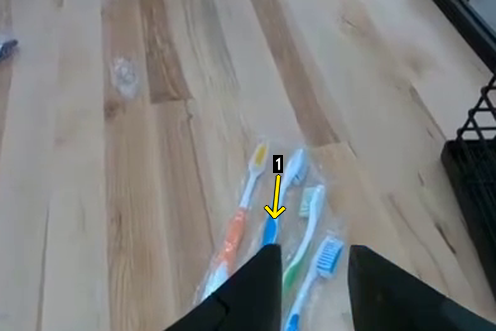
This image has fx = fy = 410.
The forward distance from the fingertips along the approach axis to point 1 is 19.7 centimeters.
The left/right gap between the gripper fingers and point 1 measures 1.3 centimeters left.
